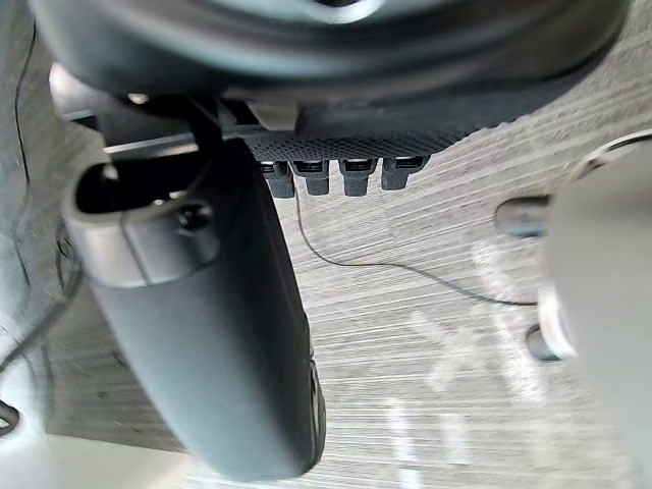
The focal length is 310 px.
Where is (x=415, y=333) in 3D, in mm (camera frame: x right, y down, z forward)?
(193, 194, 718)

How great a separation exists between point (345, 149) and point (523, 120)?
63.2 cm

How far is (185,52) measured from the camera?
0.04m

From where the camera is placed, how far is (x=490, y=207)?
0.61 m

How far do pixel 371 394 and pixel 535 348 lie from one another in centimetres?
39.1

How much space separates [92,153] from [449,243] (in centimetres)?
132.2

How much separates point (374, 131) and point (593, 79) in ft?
2.22

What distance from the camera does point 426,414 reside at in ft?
2.40

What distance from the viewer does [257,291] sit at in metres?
0.06

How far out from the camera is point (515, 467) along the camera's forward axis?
2.147ft

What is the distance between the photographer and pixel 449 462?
720 millimetres

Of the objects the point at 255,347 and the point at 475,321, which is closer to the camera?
the point at 255,347

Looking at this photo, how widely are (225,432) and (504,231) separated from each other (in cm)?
64.6

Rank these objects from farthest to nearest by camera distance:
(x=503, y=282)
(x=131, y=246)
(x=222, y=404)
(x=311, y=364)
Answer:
1. (x=503, y=282)
2. (x=311, y=364)
3. (x=222, y=404)
4. (x=131, y=246)

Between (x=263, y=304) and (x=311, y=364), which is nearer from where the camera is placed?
(x=263, y=304)

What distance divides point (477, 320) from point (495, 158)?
0.33 metres

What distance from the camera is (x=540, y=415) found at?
0.62 meters

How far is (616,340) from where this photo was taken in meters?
0.20

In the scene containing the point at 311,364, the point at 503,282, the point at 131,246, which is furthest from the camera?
the point at 503,282

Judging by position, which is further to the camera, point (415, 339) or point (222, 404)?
point (415, 339)

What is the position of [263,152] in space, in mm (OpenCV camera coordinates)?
(-19, -27, 86)

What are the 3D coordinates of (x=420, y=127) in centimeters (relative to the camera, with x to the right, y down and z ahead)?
(1.8, -2.5, 6.4)

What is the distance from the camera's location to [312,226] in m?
0.80
